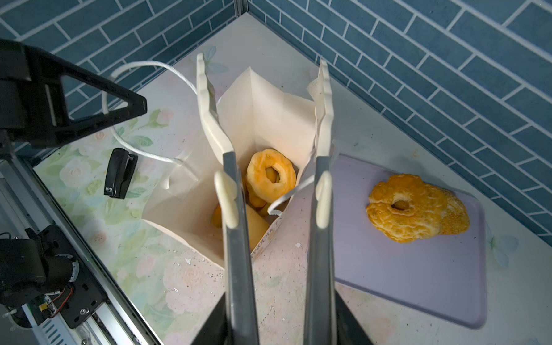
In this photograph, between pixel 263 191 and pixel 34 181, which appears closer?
pixel 263 191

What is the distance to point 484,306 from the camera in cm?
42.0

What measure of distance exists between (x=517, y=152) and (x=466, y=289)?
0.288 m

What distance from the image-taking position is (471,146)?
485mm

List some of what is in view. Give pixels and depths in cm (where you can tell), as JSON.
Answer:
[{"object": "golden ring bread", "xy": [271, 174]}, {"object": "black stapler", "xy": [120, 173], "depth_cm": 46.0}, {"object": "purple board", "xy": [425, 275], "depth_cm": 44.2}]

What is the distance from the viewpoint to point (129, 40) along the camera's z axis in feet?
1.791

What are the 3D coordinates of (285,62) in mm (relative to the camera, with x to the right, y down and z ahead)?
(31, -310, 646)

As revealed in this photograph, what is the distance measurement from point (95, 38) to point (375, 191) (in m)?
0.716

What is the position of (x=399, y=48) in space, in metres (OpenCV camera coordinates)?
(0.272, -0.256, 0.468)

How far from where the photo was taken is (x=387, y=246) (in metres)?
0.459

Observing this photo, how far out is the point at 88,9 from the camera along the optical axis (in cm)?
45.3

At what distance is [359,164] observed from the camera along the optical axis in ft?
1.738

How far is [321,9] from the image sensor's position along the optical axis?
543 mm

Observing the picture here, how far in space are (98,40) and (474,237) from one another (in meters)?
0.971

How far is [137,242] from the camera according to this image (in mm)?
448

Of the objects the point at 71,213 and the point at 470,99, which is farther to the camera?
the point at 71,213

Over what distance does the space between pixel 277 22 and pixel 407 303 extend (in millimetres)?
788

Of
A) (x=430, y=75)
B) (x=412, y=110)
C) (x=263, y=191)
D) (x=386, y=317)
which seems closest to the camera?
(x=263, y=191)
